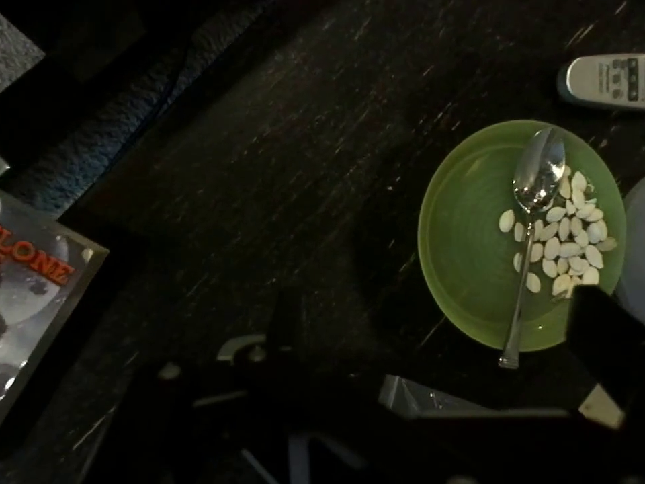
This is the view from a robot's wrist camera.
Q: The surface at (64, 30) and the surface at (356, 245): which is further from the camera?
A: the surface at (64, 30)
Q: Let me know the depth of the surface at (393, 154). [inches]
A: 15.5 in
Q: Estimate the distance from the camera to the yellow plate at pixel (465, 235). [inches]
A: 15.8 in
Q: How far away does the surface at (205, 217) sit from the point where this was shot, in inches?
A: 14.7 in
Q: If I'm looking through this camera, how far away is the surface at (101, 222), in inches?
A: 14.3 in
